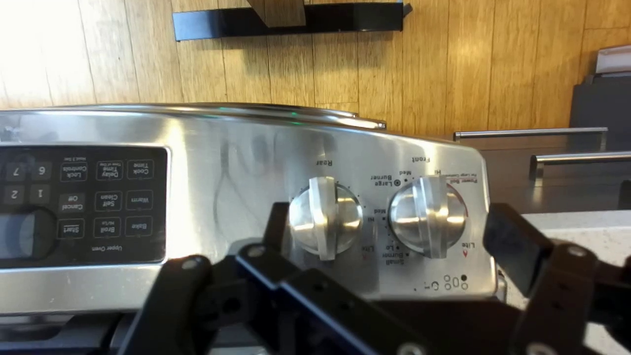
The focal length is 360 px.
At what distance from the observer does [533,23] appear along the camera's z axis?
151.5 cm

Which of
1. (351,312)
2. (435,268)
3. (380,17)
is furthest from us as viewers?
(380,17)

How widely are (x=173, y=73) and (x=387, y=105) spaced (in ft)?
3.054

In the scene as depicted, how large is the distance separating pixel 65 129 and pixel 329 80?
1363mm

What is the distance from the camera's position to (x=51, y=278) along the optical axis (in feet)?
0.856

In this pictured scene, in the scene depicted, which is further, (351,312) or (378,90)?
(378,90)

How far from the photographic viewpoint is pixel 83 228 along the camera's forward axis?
0.872ft

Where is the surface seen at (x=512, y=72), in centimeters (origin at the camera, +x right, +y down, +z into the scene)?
(83.7, -45.6, 155.9)

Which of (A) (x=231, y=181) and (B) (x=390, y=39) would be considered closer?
(A) (x=231, y=181)

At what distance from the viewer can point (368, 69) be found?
155.1 cm

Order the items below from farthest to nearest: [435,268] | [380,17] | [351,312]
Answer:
[380,17] → [435,268] → [351,312]

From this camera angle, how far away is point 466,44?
1.530 meters

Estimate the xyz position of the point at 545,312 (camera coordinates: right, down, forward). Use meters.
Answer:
(0.053, 0.031, 0.084)

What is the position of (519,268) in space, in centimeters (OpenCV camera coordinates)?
(7.4, 3.3, 13.4)

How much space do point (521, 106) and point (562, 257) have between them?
172.2cm

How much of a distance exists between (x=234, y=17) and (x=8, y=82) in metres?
1.021

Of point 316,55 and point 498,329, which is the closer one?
point 498,329

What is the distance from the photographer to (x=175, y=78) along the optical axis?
1.550 meters

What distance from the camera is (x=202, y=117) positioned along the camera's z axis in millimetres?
272

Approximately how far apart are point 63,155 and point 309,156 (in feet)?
0.604

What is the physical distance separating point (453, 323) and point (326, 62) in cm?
154.7

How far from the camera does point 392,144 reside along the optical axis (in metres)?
0.261

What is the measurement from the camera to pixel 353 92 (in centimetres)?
157.1
